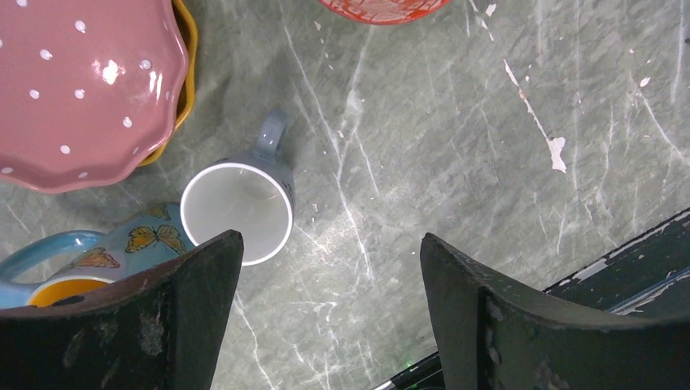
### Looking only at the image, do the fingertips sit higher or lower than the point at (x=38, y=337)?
Higher

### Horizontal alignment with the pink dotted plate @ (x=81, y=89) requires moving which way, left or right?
Left

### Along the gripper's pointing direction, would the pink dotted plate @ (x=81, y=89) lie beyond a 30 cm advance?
No

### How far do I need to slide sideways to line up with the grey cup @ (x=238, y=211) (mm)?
78 mm to the left

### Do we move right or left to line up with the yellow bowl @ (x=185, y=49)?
Left

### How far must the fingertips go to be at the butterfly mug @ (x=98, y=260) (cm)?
15.8 cm

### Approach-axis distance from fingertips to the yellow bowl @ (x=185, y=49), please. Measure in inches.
5.4 in

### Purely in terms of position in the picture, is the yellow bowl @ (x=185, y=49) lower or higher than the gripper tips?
Higher

